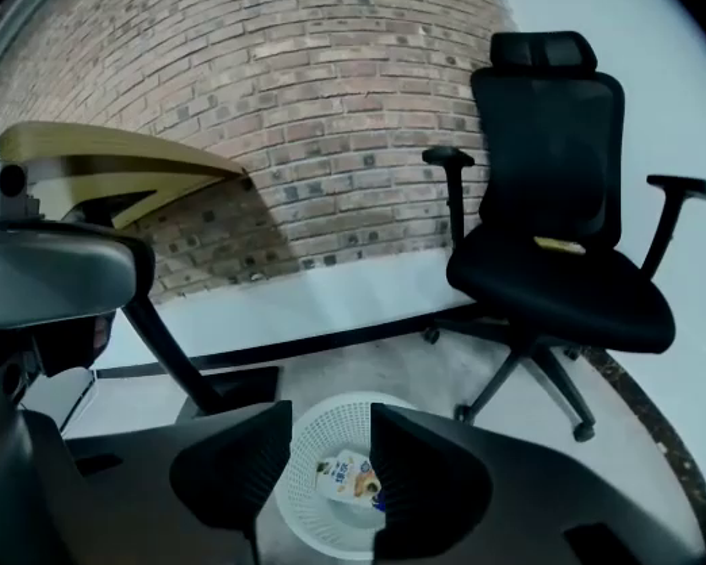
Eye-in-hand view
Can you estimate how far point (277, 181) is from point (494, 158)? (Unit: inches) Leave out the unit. 27.7
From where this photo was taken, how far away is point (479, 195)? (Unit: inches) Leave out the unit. 28.4
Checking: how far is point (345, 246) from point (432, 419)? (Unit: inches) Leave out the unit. 26.7
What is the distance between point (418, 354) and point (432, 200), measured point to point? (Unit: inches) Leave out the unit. 22.6
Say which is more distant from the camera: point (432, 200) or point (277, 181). point (432, 200)
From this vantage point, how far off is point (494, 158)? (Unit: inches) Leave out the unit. 22.4
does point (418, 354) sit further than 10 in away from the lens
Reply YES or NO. YES
